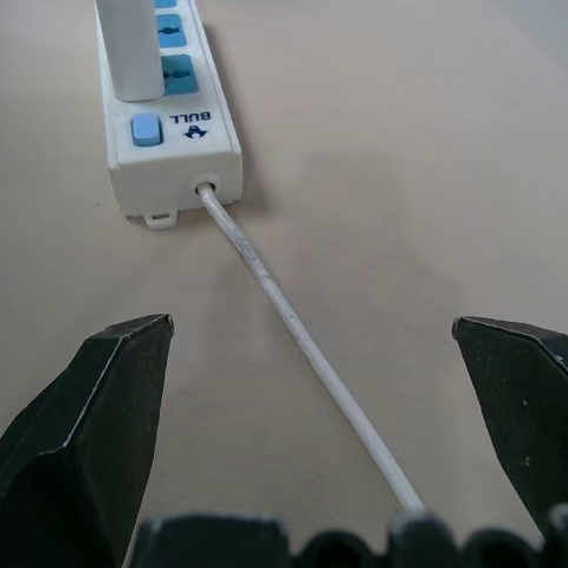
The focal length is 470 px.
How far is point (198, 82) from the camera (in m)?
0.23
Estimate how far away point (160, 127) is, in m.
0.21
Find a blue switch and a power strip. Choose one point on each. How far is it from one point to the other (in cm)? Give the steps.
Blue switch: at (147, 124), depth: about 20.6 cm
Power strip: at (170, 142), depth: about 20.7 cm
Offset in the image plane: about 1.3 cm
Depth offset = 20.7 - 20.6 = 0.1 cm
Distance = sqrt(offset in the image plane^2 + depth offset^2) = sqrt(1.3^2 + 0.1^2) = 1.3 cm
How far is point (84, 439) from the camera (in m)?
0.06
